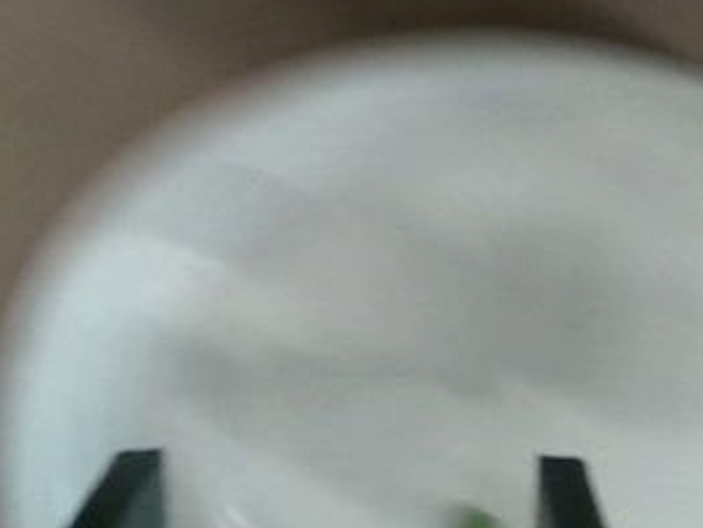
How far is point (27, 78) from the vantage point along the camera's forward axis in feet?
0.66

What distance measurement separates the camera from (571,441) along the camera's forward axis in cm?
20.9

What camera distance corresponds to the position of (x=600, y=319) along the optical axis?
0.20 metres

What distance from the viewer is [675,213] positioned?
18.4 cm

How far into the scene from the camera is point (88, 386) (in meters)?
0.21

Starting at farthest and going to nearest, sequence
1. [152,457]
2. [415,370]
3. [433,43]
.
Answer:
[415,370]
[433,43]
[152,457]

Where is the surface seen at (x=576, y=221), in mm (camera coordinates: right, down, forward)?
(42, -8, 188)

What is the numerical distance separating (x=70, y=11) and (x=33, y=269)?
0.183 ft

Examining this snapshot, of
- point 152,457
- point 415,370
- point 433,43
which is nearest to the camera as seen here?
point 152,457

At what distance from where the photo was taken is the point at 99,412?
0.21m

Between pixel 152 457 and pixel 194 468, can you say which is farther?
pixel 194 468

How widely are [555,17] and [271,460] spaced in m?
0.11

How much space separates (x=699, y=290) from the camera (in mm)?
190

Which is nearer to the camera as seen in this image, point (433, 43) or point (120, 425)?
point (433, 43)

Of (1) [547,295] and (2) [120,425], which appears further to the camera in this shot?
(2) [120,425]

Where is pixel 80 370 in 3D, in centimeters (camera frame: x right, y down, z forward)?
(-5.2, 2.0, 20.7)

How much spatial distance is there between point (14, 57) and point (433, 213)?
0.09 meters

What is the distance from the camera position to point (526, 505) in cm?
21.7

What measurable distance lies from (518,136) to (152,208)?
2.62 inches

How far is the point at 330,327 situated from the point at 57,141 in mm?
65

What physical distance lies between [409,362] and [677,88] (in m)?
0.08

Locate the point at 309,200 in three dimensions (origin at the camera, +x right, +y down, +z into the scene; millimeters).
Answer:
(-8, -12, 193)

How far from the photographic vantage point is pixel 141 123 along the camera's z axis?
0.20 meters
